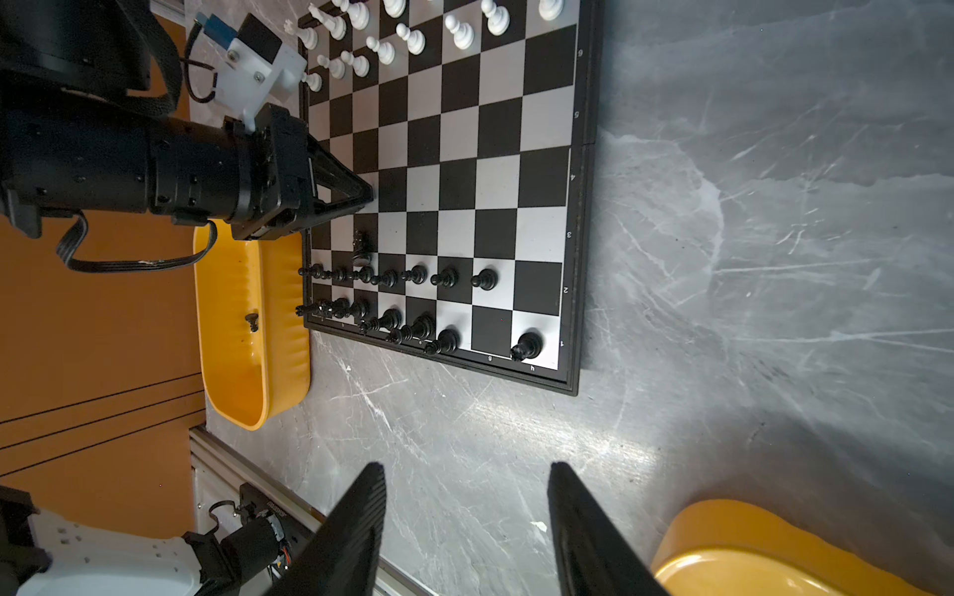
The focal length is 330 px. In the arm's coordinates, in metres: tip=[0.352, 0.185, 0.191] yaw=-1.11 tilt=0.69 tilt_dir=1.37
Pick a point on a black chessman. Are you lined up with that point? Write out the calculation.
Black chessman: at (528, 348)
Where the gripper would land if lowered straight down: (594, 347)
Error right in the picture ~ -0.035 m
Error up in the picture ~ 0.003 m
Picture right, in the arm's axes = (cos(yaw), sin(yaw)) = (cos(-1.11), sin(-1.11)) = (0.445, -0.896)
Picture up, in the arm's axes = (-sin(yaw), cos(yaw)) = (0.896, 0.445)
Move = error right * picture right + error up * picture up = -0.035 * (0.445, -0.896) + 0.003 * (0.896, 0.445) = (-0.013, 0.033) m
New position = tip + move = (0.352, 0.185) + (-0.013, 0.033) = (0.339, 0.218) m
Distance to move = sqrt((-0.013)**2 + 0.033**2) = 0.035 m
Lined up (within 0.02 m)? 0.035 >= 0.02, so no
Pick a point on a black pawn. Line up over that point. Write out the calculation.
Black pawn: at (485, 280)
Where the gripper would land if lowered straight down: (594, 347)
Error right in the picture ~ -0.072 m
Error up in the picture ~ 0.046 m
Picture right, in the arm's axes = (cos(yaw), sin(yaw)) = (cos(-1.11), sin(-1.11)) = (0.445, -0.896)
Picture up, in the arm's axes = (-sin(yaw), cos(yaw)) = (0.896, 0.445)
Move = error right * picture right + error up * picture up = -0.072 * (0.445, -0.896) + 0.046 * (0.896, 0.445) = (0.009, 0.085) m
New position = tip + move = (0.352, 0.185) + (0.009, 0.085) = (0.361, 0.270) m
Distance to move = sqrt(0.009**2 + 0.085**2) = 0.085 m
Lined up before the move (within 0.02 m)? 0.085 >= 0.02, so no
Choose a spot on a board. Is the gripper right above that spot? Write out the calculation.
Board: at (465, 131)
Where the gripper would land if lowered straight down: (594, 347)
Error right in the picture ~ -0.096 m
Error up in the picture ~ 0.156 m
Picture right, in the arm's axes = (cos(yaw), sin(yaw)) = (cos(-1.11), sin(-1.11)) = (0.445, -0.896)
Picture up, in the arm's axes = (-sin(yaw), cos(yaw)) = (0.896, 0.445)
Move = error right * picture right + error up * picture up = -0.096 * (0.445, -0.896) + 0.156 * (0.896, 0.445) = (0.097, 0.155) m
New position = tip + move = (0.352, 0.185) + (0.097, 0.155) = (0.449, 0.340) m
Distance to move = sqrt(0.097**2 + 0.155**2) = 0.183 m
Lined up (within 0.02 m)? 0.183 >= 0.02, so no
